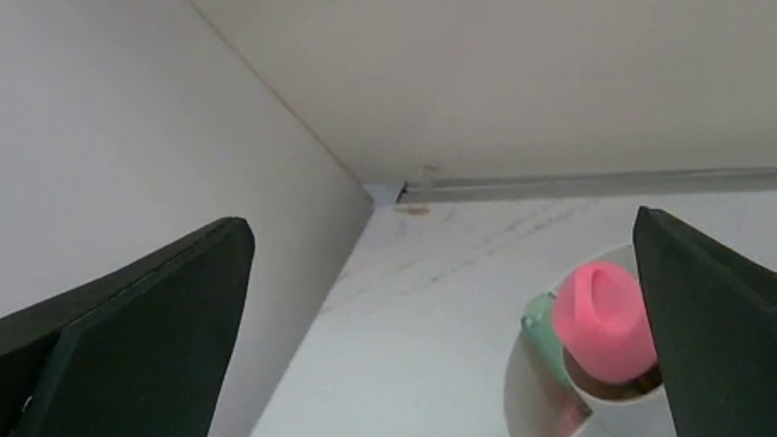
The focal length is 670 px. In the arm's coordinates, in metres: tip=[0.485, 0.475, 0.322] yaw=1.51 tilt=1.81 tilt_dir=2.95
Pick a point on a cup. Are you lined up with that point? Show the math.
Cup: at (629, 419)
Where the gripper would land if lowered straight down: below the image
Offset right in the image ≈ -0.011 m
Offset up in the image ≈ 0.059 m
Image right, in the arm's axes = (cos(yaw), sin(yaw)) = (cos(1.51), sin(1.51)) = (0.061, 0.998)
Image up, in the arm's axes = (-sin(yaw), cos(yaw)) = (-0.998, 0.061)
Move = offset right · image right + offset up · image up = -0.011 · (0.061, 0.998) + 0.059 · (-0.998, 0.061) = (-0.060, -0.007) m
Target = tip + move = (0.485, 0.475) + (-0.060, -0.007) = (0.425, 0.468) m
Length of the move = √((-0.060)² + (-0.007)²) = 0.060 m
Lined up (within 0.02 m)? 0.060 ≥ 0.02, so no
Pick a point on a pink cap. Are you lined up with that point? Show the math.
Pink cap: at (604, 318)
Where the gripper would land if lowered straight down: below the image
Offset right in the image ≈ -0.001 m
Offset up in the image ≈ 0.074 m
Image right, in the arm's axes = (cos(yaw), sin(yaw)) = (cos(1.51), sin(1.51)) = (0.061, 0.998)
Image up, in the arm's axes = (-sin(yaw), cos(yaw)) = (-0.998, 0.061)
Move = offset right · image right + offset up · image up = -0.001 · (0.061, 0.998) + 0.074 · (-0.998, 0.061) = (-0.074, 0.004) m
Target = tip + move = (0.485, 0.475) + (-0.074, 0.004) = (0.411, 0.479) m
Length of the move = √((-0.074)² + 0.004²) = 0.074 m
Lined up (within 0.02 m)? 0.074 ≥ 0.02, so no
